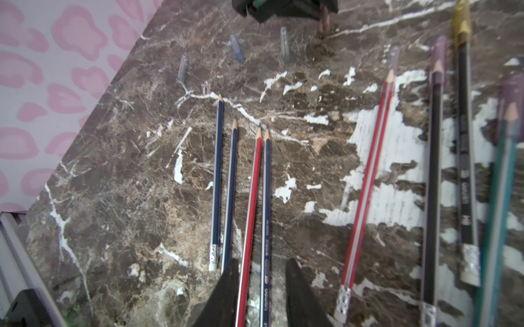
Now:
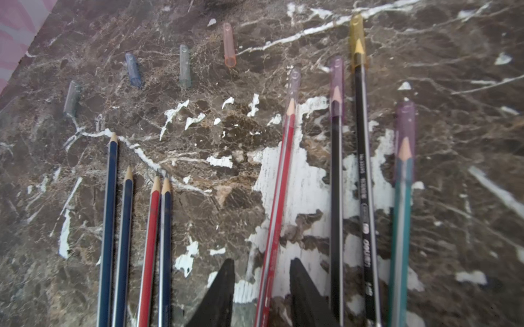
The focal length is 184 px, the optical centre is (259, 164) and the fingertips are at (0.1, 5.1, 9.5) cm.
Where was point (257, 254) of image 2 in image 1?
[351, 191]
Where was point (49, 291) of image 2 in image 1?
[167, 205]
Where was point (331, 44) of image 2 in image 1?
[431, 26]
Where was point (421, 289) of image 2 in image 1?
[519, 229]
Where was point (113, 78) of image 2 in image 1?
[216, 54]
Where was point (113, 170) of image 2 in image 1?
[221, 122]
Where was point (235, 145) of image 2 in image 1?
[331, 107]
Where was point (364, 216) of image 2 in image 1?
[466, 165]
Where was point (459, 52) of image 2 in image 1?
out of view
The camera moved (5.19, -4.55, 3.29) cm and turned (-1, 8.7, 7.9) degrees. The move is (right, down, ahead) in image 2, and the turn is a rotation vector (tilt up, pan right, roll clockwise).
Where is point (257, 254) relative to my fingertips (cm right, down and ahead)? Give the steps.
Match in image 1: (351, 191)
Lens distortion: small
Corrected for the turn = (351, 191) rotated by (1, -8.7, -7.9) degrees = (321, 176)
Parallax in y = 176 − 254 = -78 px
Pixels from centre = 176 − 164 = 12 px
Depth = (focal length × move down − pixels from centre × move ahead) / parallax = (184 × (-4.55) − 12 × 3.29) / (-78) = (-837.2 − 39.48) / (-78) = -876.68 / (-78) = 11.2 cm
Right of the camera ≈ -0.2 cm
Down from the camera ≈ 5.1 cm
Offset = (right, down, depth) − fingertips = (-0.2, 5.1, 11.2) − (0.1, 5.1, 9.5) = (-0.3, 0.0, 1.7) cm
Would closing now pinch that exact spot? maybe
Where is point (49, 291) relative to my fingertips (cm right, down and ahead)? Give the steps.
Match in image 1: (167, 205)
Lens distortion: small
Corrected for the turn = (167, 205) rotated by (1, -8.7, -7.9) degrees = (137, 221)
Parallax in x = 137 − 49 = 88 px
Pixels from centre = 137 − 259 = -122 px
Depth = (focal length × move right − pixels from centre × move ahead) / parallax = (184 × 5.19 − (-122) × 3.29) / 88 = (954.96 − (-401.38)) / 88 = 1356.34 / 88 = 15.4 cm
Right of the camera ≈ -17.8 cm
Down from the camera ≈ 10.0 cm
Offset = (right, down, depth) − fingertips = (-17.8, 10.0, 15.4) − (0.1, 5.1, 9.5) = (-17.9, 4.9, 5.9) cm
Would closing now pinch that exact spot? no
